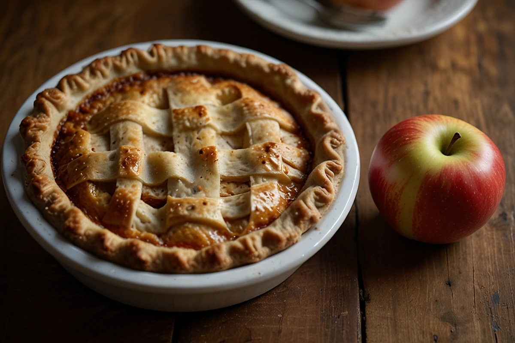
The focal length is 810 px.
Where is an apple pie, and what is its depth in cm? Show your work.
Location: (182, 157)
Edge pixels: (22, 157), (342, 160)
Apparent size = √((342 - 22)² + (160 - 157)²) = 320 px
True size ≈ 20.3 cm
Depth = focal length × true size / apparent size = 810 × 20.3 / 320 = 51.4 cm
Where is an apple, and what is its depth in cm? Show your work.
Location: (436, 178)
Edge pixels: (369, 168), (503, 188)
Apparent size = √((503 - 369)² + (188 - 168)²) = 135 px
True size ≈ 8.6 cm
Depth = focal length × true size / apparent size = 810 × 8.6 / 135 = 51.6 cm
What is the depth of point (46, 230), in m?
0.47
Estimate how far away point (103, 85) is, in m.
0.56
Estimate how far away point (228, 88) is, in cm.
56.4
